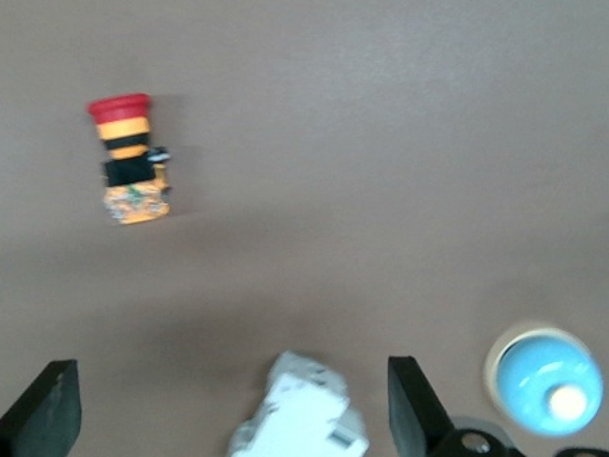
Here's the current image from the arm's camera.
If I tell you to grab whichever is farther left in the image, which do you take, the breaker or the red-capped push button located at x=132, y=160?
Answer: the red-capped push button
Along the camera's left-right direction, which way would the red-capped push button located at x=132, y=160 have to move to get farther from the breaker: right or left?
Answer: left
